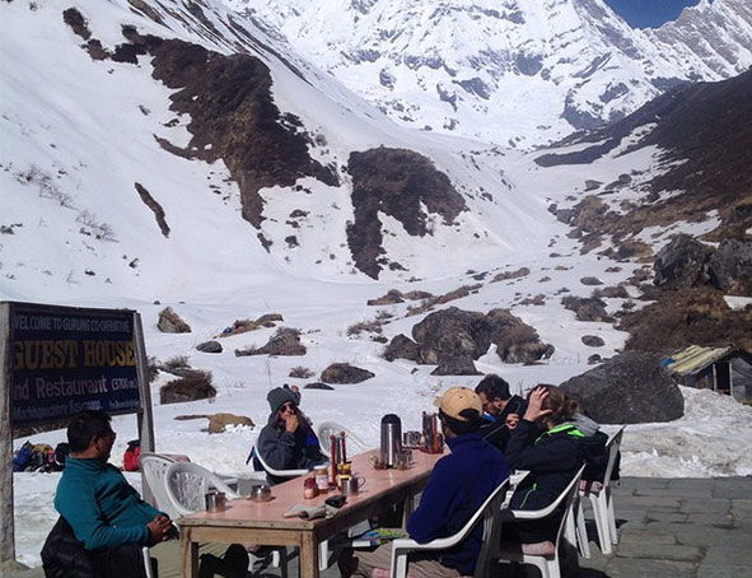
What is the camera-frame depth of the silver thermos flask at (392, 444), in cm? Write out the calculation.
Edges: (391, 413), (390, 468)
Physical span parallel to the image plane ~ 32.5 cm
Apparent span = sqrt((391 - 390)**2 + (468 - 413)**2) = 55 px
Focal length ~ 850 px
Distance = focal length * physical span / apparent span = 850 * 32.5 / 55 = 502.3 cm
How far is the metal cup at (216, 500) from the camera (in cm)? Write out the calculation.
Edges: (205, 500), (226, 500)
Physical span parallel to the image plane ~ 9.6 cm
Apparent span = 226 - 205 = 21 px
Distance = focal length * physical span / apparent span = 850 * 9.6 / 21 = 388.6 cm
